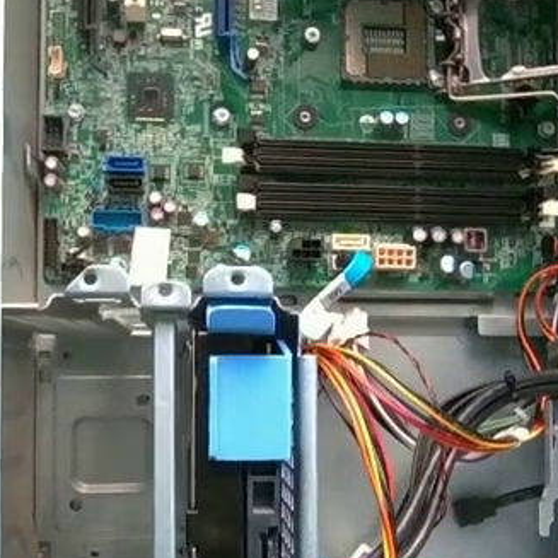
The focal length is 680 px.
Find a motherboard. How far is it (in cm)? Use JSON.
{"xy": [246, 98], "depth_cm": 31.7}
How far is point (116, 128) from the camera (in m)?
0.311
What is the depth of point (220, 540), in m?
0.173
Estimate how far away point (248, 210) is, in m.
0.314
